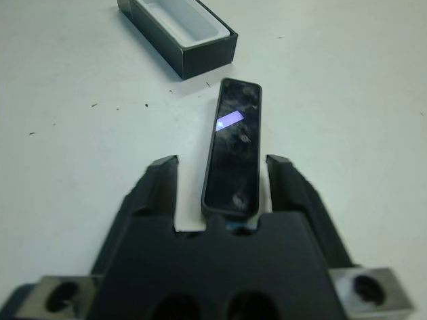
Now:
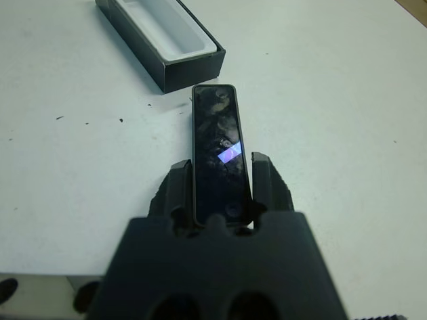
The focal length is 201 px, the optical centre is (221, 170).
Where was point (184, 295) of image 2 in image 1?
on the gripper
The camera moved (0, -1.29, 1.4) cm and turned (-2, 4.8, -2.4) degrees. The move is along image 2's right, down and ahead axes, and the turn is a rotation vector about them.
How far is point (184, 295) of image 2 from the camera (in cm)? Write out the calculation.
Same point in image 1: it moves with the camera, so can't triangulate
Estimated depth ≈ 4.5 cm
